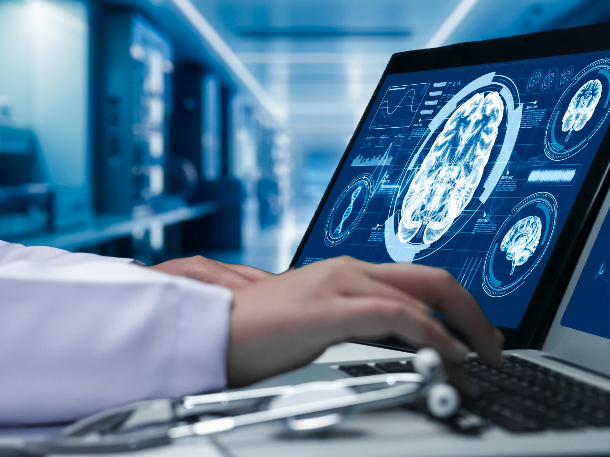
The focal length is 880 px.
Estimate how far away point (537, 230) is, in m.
0.710
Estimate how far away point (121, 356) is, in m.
0.524
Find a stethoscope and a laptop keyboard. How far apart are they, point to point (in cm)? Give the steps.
Stethoscope: pixel (256, 408), depth ≈ 52.5 cm
Laptop keyboard: pixel (535, 398), depth ≈ 54.0 cm
Gap across the image ≈ 17.0 cm
Depth gap = 54.0 - 52.5 = 1.5 cm
Straight-line distance = √(gap across the image² + depth gap²) = √(17.0² + 1.5²) = 17.1 cm
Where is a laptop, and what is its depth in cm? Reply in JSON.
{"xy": [492, 162], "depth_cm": 77.8}
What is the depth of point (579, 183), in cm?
70.0
